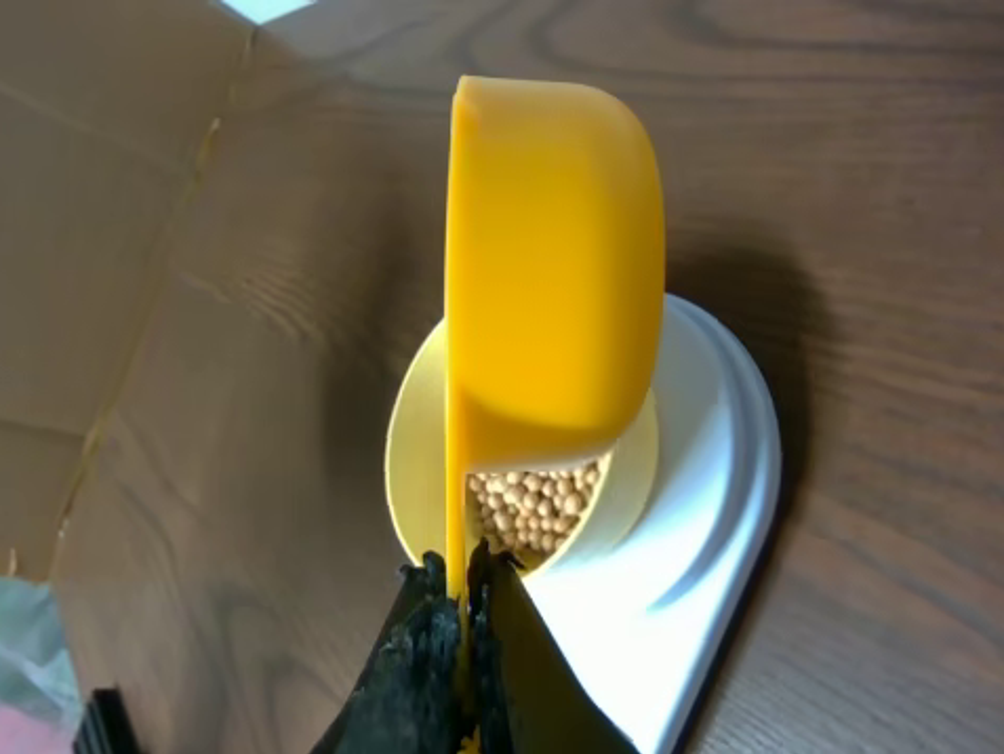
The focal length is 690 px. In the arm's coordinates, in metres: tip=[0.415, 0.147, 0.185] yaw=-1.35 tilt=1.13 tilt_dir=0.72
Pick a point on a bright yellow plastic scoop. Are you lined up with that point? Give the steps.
Bright yellow plastic scoop: at (554, 255)
Going straight down, the gripper lands at: (878, 691)
Offset right in the picture: about 0.028 m (as if seen from straight overhead; perspective puts the point's pixel left of the landing spot)
Offset up in the picture: about 0.045 m
Picture right, in the arm's axes = (cos(yaw), sin(yaw)) = (cos(-1.35), sin(-1.35)) = (0.219, -0.976)
Picture up, in the arm's axes = (-sin(yaw), cos(yaw)) = (0.976, 0.219)
Move = offset right * picture right + offset up * picture up = 0.028 * (0.219, -0.976) + 0.045 * (0.976, 0.219) = (0.050, -0.017) m
Goal = tip + move = (0.415, 0.147) + (0.050, -0.017) = (0.465, 0.130) m
Length of the move = sqrt(0.050^2 + (-0.017)^2) = 0.053 m
Lined up (within 0.02 m)? 0.053 >= 0.02, so no
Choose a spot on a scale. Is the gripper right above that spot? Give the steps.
Scale: at (638, 639)
Going straight down, the gripper lands at: (878, 691)
Offset right in the picture: about -0.070 m
Offset up in the picture: about 0.020 m
Picture right, in the arm's axes = (cos(yaw), sin(yaw)) = (cos(-1.35), sin(-1.35)) = (0.219, -0.976)
Picture up, in the arm's axes = (-sin(yaw), cos(yaw)) = (0.976, 0.219)
Move = offset right * picture right + offset up * picture up = -0.070 * (0.219, -0.976) + 0.020 * (0.976, 0.219) = (0.004, 0.073) m
Goal = tip + move = (0.415, 0.147) + (0.004, 0.073) = (0.419, 0.220) m
Length of the move = sqrt(0.004^2 + 0.073^2) = 0.073 m
Lined up (within 0.02 m)? 0.073 >= 0.02, so no
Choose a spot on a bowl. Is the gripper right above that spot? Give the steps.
Bowl: at (413, 460)
Going straight down, the gripper lands at: (878, 691)
Offset right in the picture: about -0.139 m
Offset up in the picture: about 0.095 m
Picture right, in the arm's axes = (cos(yaw), sin(yaw)) = (cos(-1.35), sin(-1.35)) = (0.219, -0.976)
Picture up, in the arm's axes = (-sin(yaw), cos(yaw)) = (0.976, 0.219)
Move = offset right * picture right + offset up * picture up = -0.139 * (0.219, -0.976) + 0.095 * (0.976, 0.219) = (0.062, 0.156) m
Goal = tip + move = (0.415, 0.147) + (0.062, 0.156) = (0.477, 0.303) m
Length of the move = sqrt(0.062^2 + 0.156^2) = 0.168 m
Lined up (within 0.02 m)? 0.168 >= 0.02, so no
